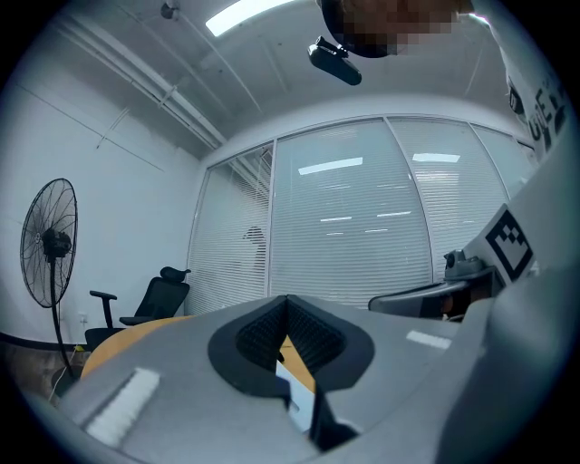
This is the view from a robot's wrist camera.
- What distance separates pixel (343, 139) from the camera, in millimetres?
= 1011
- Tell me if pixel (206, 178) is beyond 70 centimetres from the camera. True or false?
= True.
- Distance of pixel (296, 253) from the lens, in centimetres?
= 93.6
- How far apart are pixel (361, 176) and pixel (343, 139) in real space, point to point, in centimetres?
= 42.3
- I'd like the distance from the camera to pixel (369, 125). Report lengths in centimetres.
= 94.8
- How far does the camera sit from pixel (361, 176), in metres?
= 0.885
